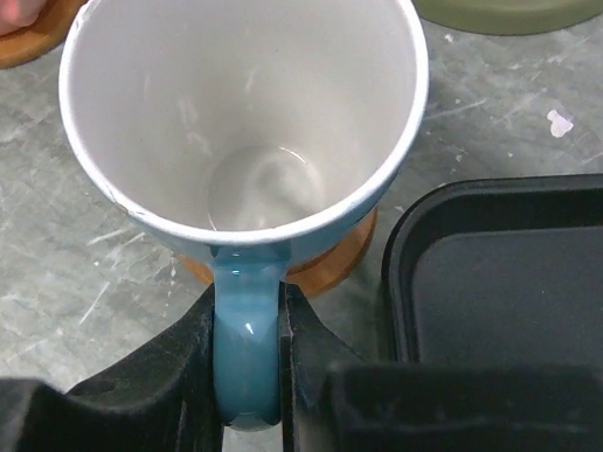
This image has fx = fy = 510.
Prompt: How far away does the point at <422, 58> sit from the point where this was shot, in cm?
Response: roughly 10.9 centimeters

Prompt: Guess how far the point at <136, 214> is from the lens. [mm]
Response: roughly 99 millimeters

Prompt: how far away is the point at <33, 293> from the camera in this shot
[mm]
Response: roughly 207 millimeters

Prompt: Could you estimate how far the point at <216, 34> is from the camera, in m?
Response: roughly 0.141 meters

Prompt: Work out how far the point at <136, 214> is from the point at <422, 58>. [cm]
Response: roughly 6.8 centimeters

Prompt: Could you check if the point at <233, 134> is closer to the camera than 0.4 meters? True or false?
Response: true

